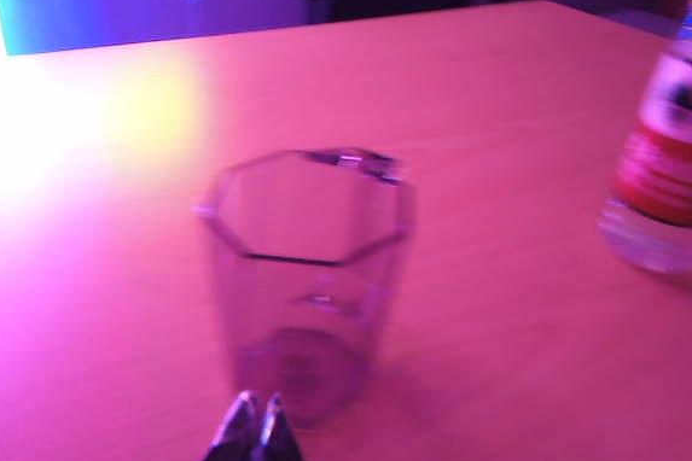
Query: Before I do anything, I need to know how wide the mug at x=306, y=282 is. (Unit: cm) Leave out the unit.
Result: 7.3
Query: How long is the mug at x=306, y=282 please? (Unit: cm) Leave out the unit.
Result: 11.7
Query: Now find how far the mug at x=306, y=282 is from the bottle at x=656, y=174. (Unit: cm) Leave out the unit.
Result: 24.3
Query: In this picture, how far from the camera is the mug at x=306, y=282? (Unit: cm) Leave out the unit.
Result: 18.8
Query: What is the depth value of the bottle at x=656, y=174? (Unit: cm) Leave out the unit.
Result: 31.8
